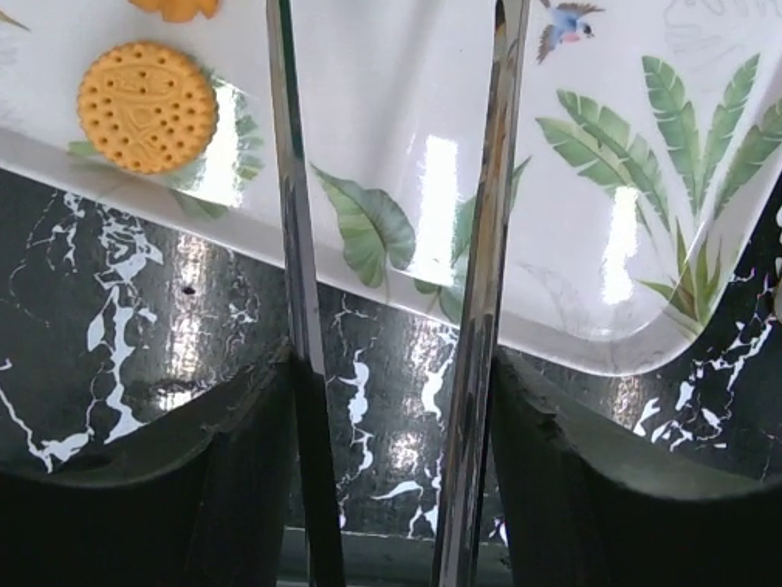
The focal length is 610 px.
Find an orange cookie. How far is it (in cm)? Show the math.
Position in the image: (147, 113)
Opposite edges: (102, 153), (193, 62)
Span in the image = √((193 - 102)² + (153 - 62)²) = 129 px
Real span ≈ 4.8 cm
Depth = focal length × real span / span in the image = 610 × 4.8 / 129 = 22.7 cm
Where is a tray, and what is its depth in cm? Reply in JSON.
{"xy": [623, 260], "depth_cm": 26.8}
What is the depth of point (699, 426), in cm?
29.4
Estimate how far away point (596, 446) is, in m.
0.082
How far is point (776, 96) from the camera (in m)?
0.257
